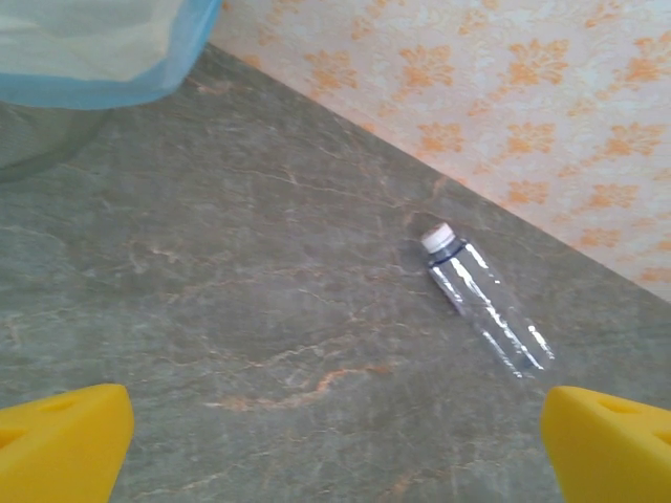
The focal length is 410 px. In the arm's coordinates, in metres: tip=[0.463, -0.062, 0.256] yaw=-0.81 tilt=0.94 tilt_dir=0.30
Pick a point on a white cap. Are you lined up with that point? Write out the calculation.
White cap: pixel (441, 235)
Where the gripper would land if lowered straight down: (165, 406)
Gap right in the picture ≈ 0.234 m
Gap up in the picture ≈ 0.159 m
Picture right, in the arm's axes = (cos(yaw), sin(yaw)) = (cos(-0.81), sin(-0.81)) = (0.689, -0.724)
Picture up, in the arm's axes = (-sin(yaw), cos(yaw)) = (0.724, 0.689)
Move = gap right · picture right + gap up · picture up = 0.234 · (0.689, -0.724) + 0.159 · (0.724, 0.689) = (0.276, -0.060) m
Target = tip + move = (0.463, -0.062) + (0.276, -0.060) = (0.739, -0.122) m
Distance to move = √(0.276² + (-0.060)²) = 0.282 m
Lined up (within 0.02 m)? 0.282 ≥ 0.02, so no
